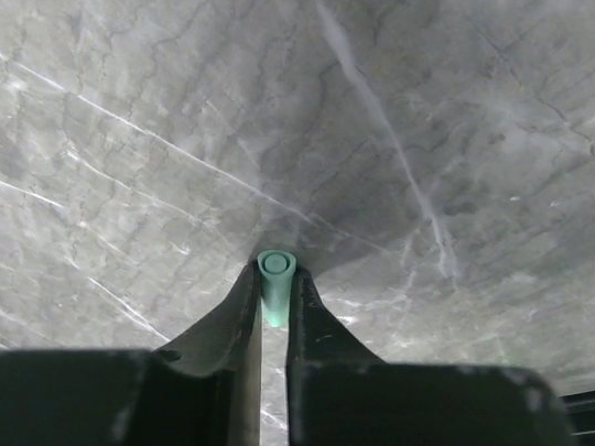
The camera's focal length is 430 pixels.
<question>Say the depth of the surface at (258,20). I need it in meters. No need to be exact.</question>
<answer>About 0.08 meters.</answer>
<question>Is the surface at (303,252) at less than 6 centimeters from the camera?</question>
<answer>No.</answer>
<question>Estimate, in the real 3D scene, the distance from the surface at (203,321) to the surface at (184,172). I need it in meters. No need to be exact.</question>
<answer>The distance is about 0.04 meters.</answer>
